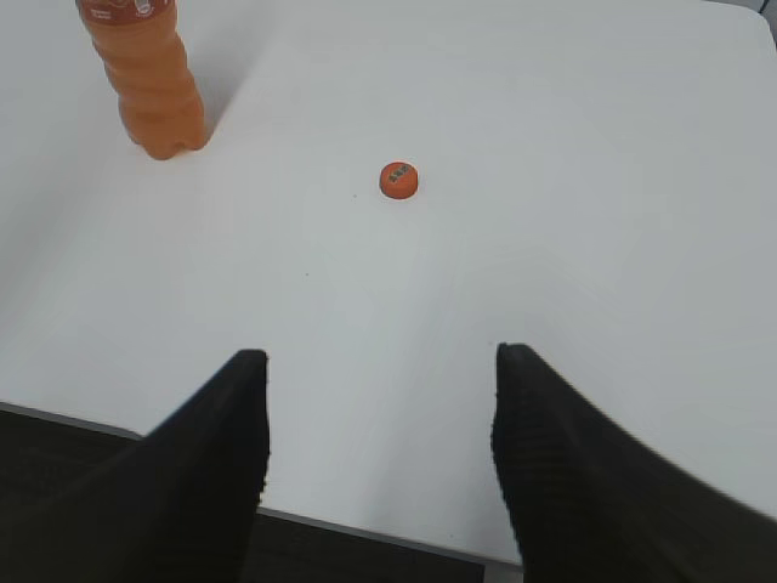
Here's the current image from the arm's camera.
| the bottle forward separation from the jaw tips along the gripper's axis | 31.3 centimetres. |
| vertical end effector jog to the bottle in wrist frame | Up by 4.5 centimetres. |
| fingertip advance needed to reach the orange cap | 32.7 centimetres. |
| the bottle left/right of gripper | Left. |
